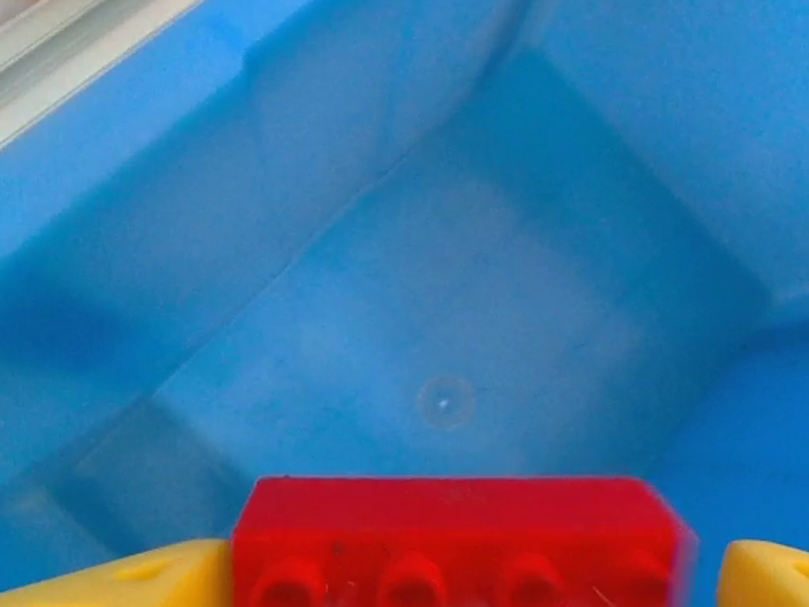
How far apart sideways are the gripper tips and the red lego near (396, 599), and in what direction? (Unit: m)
0.011 m left
